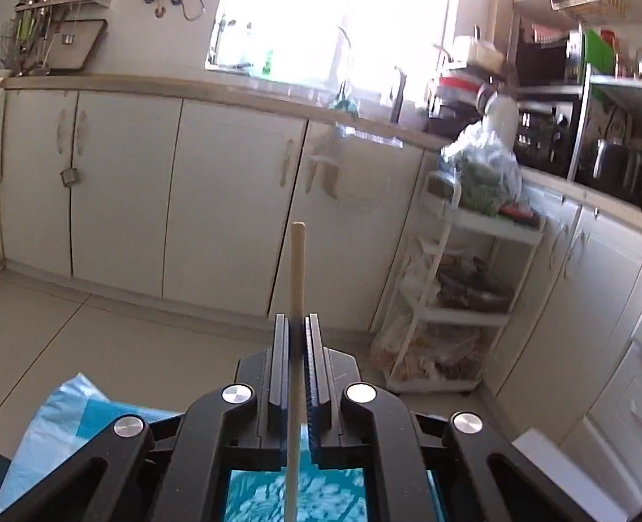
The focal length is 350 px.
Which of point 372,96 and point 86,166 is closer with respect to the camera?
point 86,166

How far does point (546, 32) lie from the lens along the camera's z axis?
108.7 centimetres

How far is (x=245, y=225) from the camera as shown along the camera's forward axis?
1042 millimetres

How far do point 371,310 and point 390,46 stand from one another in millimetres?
1214

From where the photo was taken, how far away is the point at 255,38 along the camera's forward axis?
4.324ft

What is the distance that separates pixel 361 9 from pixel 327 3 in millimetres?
169

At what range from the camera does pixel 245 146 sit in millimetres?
948

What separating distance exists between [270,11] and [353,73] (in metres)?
0.493

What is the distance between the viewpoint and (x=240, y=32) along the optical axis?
1296mm

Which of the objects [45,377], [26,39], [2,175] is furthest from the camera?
[26,39]

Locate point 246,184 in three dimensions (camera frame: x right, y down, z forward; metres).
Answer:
(-0.219, -0.226, 0.992)

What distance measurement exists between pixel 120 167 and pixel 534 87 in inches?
62.94

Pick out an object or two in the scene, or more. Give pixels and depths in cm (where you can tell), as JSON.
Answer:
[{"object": "pale wooden chopstick", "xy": [297, 277]}, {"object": "teal cut-out basket", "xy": [258, 519]}, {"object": "white rolling rack", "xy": [456, 288], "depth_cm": 95.3}]

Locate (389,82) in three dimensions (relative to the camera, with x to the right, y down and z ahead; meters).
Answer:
(0.337, -0.827, 1.461)

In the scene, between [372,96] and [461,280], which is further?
[372,96]

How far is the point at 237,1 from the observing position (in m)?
1.239

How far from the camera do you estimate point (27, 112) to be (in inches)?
30.46

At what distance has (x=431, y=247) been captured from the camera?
930 millimetres
